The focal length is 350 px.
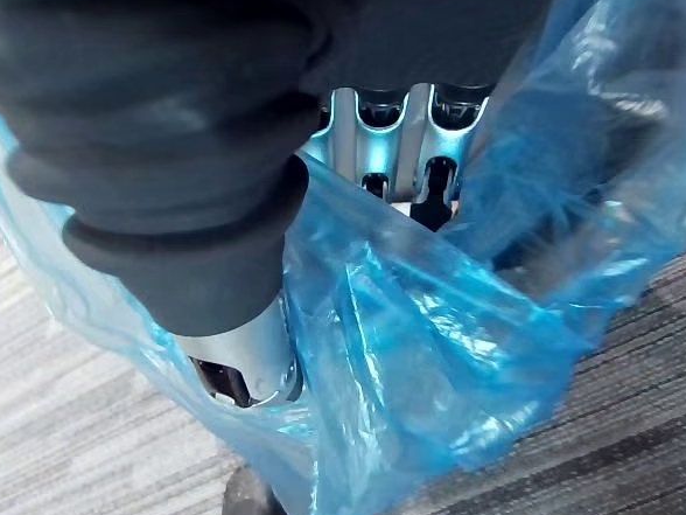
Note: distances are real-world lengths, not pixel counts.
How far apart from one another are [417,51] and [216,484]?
46.5 cm

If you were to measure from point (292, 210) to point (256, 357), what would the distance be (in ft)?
0.165

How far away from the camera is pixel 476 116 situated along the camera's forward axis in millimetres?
103

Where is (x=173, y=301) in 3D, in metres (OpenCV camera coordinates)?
(-0.038, 0.010, 0.076)

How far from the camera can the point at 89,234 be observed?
0.064 m

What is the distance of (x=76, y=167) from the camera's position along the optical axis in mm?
51

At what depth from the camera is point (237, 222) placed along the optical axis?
0.065 m

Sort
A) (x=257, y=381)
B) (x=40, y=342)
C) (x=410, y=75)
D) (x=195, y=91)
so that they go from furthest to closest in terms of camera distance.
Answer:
(x=40, y=342)
(x=257, y=381)
(x=410, y=75)
(x=195, y=91)

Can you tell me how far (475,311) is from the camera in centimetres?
11.2

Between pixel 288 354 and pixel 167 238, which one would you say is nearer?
pixel 167 238

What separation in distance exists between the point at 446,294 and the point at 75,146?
0.322ft

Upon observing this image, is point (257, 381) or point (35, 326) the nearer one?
point (257, 381)

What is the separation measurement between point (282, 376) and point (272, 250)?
5.7cm

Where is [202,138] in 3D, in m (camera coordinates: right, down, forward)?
(-0.020, -0.017, 0.050)

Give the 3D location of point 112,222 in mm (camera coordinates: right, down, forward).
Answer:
(-41, -6, 61)

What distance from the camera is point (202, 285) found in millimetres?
73

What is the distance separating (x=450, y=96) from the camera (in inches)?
3.96

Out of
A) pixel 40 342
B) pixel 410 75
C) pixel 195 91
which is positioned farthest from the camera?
pixel 40 342

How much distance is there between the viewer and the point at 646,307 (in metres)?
0.314

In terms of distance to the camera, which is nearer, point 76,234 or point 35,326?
point 76,234

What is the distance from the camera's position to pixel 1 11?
34mm
